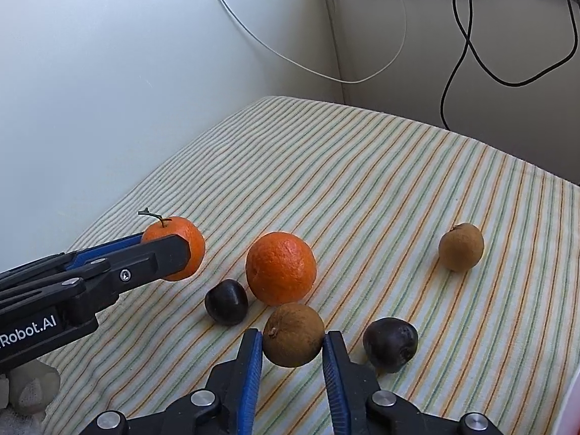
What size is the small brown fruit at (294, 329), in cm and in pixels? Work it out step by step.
Real size ≈ 2.6 cm
Opposite edges: (285, 367), (301, 302)
Apparent size = √((301 − 285)² + (367 − 302)²) = 67 px
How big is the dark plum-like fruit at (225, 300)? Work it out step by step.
Real size ≈ 2.5 cm
Opposite edges: (214, 286), (242, 321)
Apparent size = √((242 − 214)² + (321 − 286)²) = 45 px
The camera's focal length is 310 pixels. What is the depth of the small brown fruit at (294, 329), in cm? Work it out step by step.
Depth = focal length × real size ÷ apparent size = 310 × 2.6 ÷ 67 = 12.0 cm
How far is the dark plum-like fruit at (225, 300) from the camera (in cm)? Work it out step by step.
Depth = focal length × real size ÷ apparent size = 310 × 2.5 ÷ 45 = 17.2 cm
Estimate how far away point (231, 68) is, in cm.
32.2
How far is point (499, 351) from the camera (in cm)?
12.3
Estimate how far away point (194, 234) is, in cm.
16.2
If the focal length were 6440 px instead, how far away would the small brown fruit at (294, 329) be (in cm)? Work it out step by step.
Depth = focal length × real size ÷ apparent size = 6440 × 2.6 ÷ 67 = 249.9 cm
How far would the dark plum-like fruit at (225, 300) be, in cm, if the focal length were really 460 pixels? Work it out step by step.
Depth = focal length × real size ÷ apparent size = 460 × 2.5 ÷ 45 = 25.6 cm
